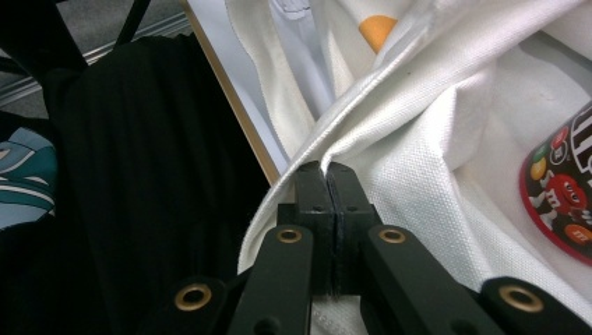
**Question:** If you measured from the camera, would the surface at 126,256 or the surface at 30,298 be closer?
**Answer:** surface at 30,298

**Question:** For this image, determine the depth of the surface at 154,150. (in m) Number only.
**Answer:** 0.249

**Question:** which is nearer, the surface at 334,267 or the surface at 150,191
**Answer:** surface at 334,267

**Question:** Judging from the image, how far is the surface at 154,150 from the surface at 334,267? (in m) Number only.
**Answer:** 0.214

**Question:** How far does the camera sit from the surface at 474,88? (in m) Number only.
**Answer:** 0.114

